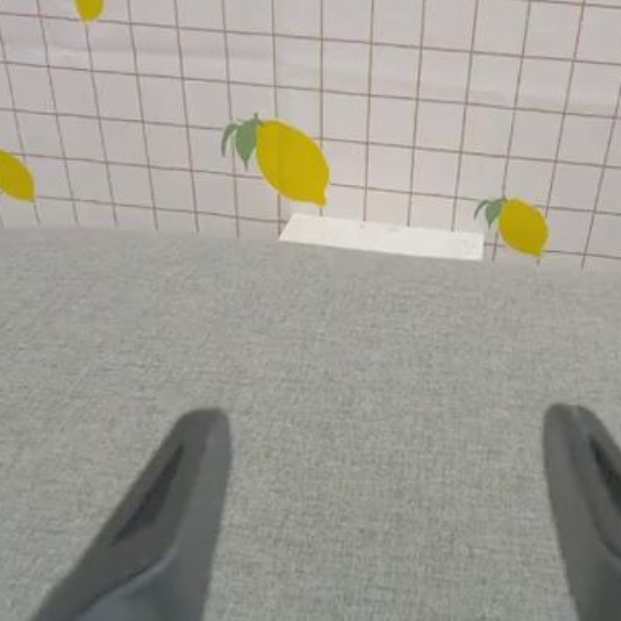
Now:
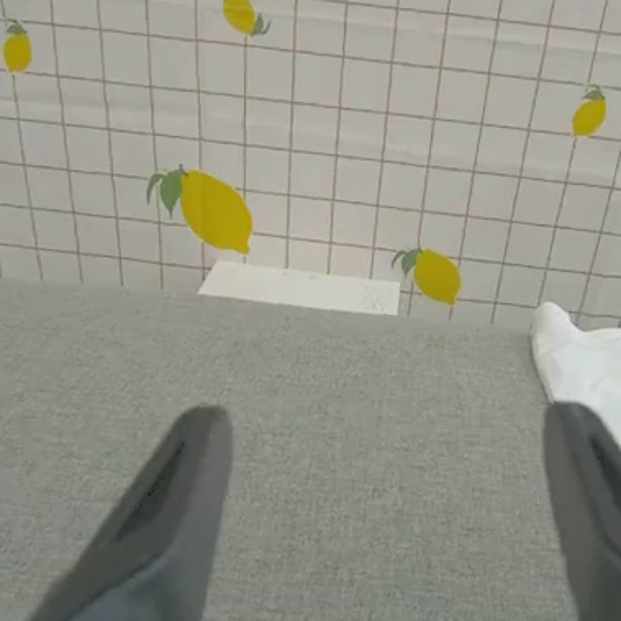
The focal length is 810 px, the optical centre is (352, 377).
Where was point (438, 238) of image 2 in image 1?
[525, 186]
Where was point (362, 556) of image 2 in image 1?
[471, 526]
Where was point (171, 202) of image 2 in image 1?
[246, 153]
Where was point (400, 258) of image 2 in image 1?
[484, 208]
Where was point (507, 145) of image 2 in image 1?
[601, 82]
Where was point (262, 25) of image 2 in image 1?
out of view
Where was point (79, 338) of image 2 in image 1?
[156, 288]
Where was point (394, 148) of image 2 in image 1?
[479, 89]
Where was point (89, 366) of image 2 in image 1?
[167, 317]
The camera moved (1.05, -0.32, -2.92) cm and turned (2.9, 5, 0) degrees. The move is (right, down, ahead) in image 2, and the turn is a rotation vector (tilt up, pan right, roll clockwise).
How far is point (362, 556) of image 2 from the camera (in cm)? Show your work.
Same point in image 1: (471, 526)
Lens distortion: small
Without the rotation = (471, 526) rotated by (-2.9, -5, 0) degrees = (400, 567)
Disparity in x = 400 - 362 = 38 px
Pixels from centre = 400 - 352 = 48 px
Depth = (focal length × move right - pixels from centre × move ahead) / disparity = (810 × 1.05 - 48 × (-2.92)) / 38 = (850.5 - (-140.16)) / 38 = 990.66 / 38 = 26.1 cm
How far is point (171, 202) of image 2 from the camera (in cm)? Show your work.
Same point in image 1: (246, 153)
Lens distortion: small
Without the rotation = (246, 153) rotated by (-2.9, -5, 0) degrees = (175, 194)
Disparity in y = 194 - 202 = -8 px, too small to triangulate
Depth ≈ 92.0 cm
